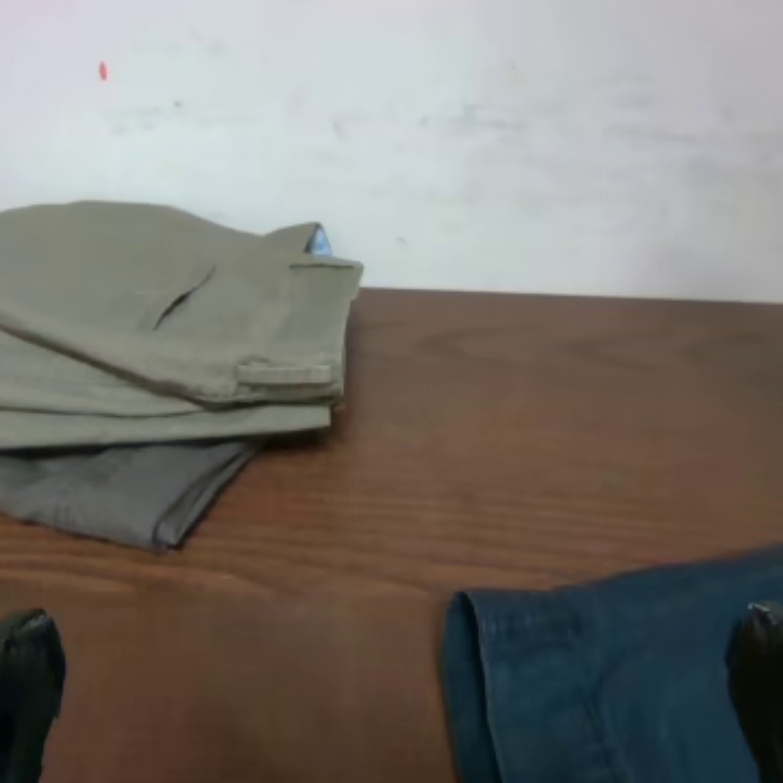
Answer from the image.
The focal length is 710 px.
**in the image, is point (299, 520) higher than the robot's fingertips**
Yes.

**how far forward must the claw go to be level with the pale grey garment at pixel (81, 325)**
29.1 centimeters.

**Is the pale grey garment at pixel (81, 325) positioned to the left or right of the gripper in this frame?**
Left, I think.

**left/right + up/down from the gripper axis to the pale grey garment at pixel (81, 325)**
Go 17.3 centimeters left and 6.4 centimeters down.

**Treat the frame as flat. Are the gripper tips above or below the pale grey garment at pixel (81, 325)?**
In the frame, the gripper tips are below the pale grey garment at pixel (81, 325).

